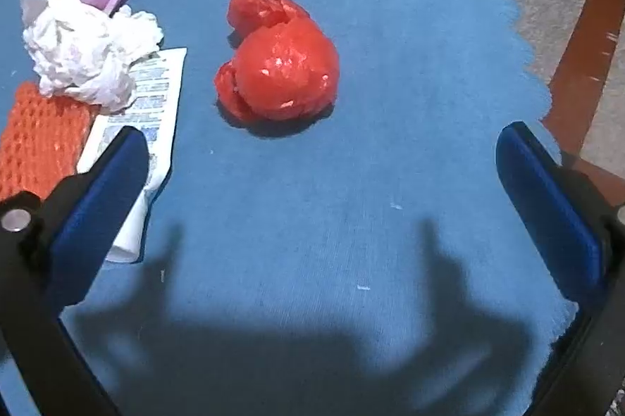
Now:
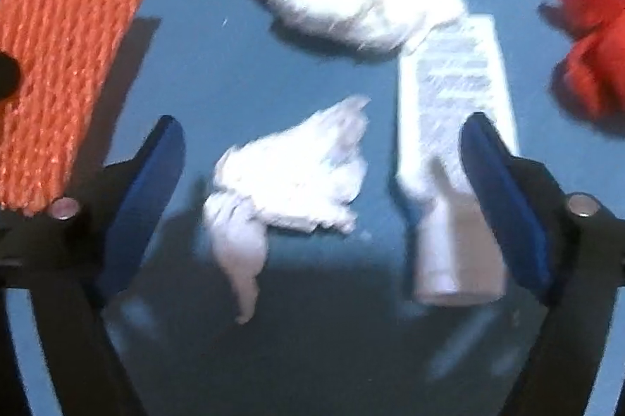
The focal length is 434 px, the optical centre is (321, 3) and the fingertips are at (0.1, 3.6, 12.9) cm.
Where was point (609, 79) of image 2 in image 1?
[239, 90]
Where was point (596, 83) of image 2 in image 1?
[236, 94]
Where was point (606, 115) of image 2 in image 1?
[249, 119]
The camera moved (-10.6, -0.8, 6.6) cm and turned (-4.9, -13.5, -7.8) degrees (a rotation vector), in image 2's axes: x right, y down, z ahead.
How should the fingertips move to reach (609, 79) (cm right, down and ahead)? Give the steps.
In image 1: (239, 90)
Lens distortion: too large to triangulate
Estimated depth ~ 13.8 cm
Right of the camera ~ 11.1 cm
Down from the camera ~ 2.9 cm
From the fingertips = (right, down, depth) - fingertips = (11.1, 2.9, 13.8) - (0.1, 3.6, 12.9) = (11.0, -0.7, 0.9) cm
Would the fingertips close on that exact spot? no
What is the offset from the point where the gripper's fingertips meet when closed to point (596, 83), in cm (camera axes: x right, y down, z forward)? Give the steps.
In image 1: (236, 94)
Lens distortion: too large to triangulate
Estimated depth ~ 14.3 cm
Right of the camera ~ 10.7 cm
Down from the camera ~ 3.1 cm
From the fingertips = (right, down, depth) - fingertips = (10.7, 3.1, 14.3) - (0.1, 3.6, 12.9) = (10.6, -0.5, 1.4) cm
Would the fingertips close on that exact spot? no
